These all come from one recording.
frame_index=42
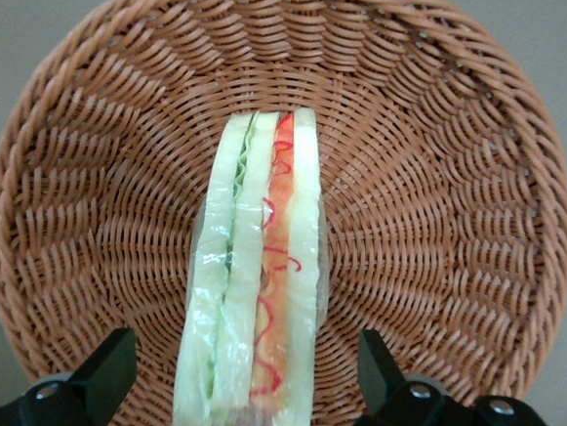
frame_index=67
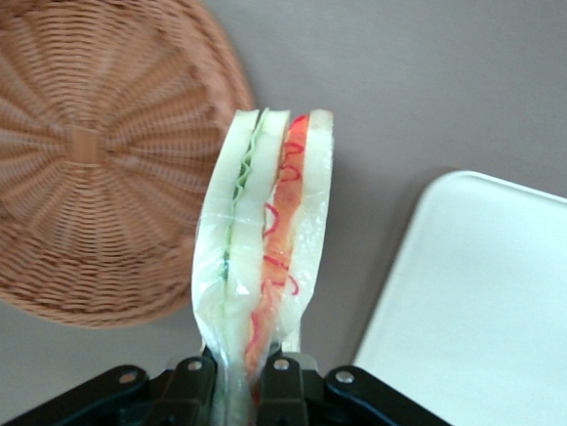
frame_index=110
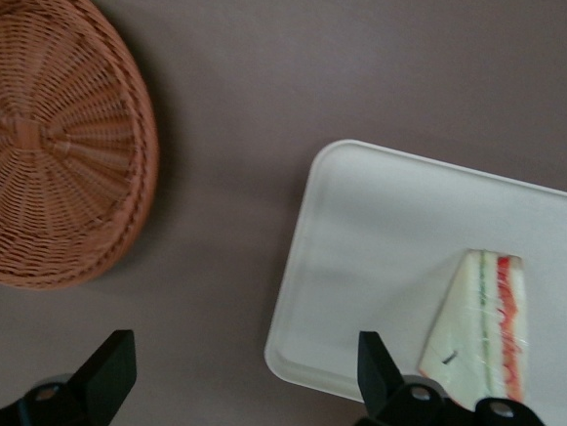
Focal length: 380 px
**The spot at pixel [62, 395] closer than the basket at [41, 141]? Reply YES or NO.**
YES

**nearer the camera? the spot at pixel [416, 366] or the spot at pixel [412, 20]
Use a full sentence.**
Of the two, the spot at pixel [416, 366] and the spot at pixel [412, 20], the one nearest the camera is the spot at pixel [412, 20].

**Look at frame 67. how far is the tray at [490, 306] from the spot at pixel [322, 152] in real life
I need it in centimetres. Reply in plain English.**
Straight-line distance, the spot at pixel [322, 152] to the tray at [490, 306]: 27.0 cm.

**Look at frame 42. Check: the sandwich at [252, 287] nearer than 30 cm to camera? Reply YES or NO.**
YES

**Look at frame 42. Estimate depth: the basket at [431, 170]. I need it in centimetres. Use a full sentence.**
The distance between the lens and the basket at [431, 170] is 22.2 cm.

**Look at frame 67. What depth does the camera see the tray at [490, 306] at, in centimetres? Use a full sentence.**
From where the picture was taken, the tray at [490, 306] is about 33.9 cm away.

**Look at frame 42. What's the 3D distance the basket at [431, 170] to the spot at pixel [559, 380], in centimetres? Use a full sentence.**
Taking depth into account, the basket at [431, 170] and the spot at pixel [559, 380] are 17.8 cm apart.

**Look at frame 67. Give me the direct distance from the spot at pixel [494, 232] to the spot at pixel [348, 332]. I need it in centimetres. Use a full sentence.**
The segment joining the spot at pixel [494, 232] and the spot at pixel [348, 332] has a length of 15.5 cm.

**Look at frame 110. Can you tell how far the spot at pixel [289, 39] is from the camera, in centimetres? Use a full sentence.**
Along the camera's viewing axis, the spot at pixel [289, 39] is 33.1 cm out.

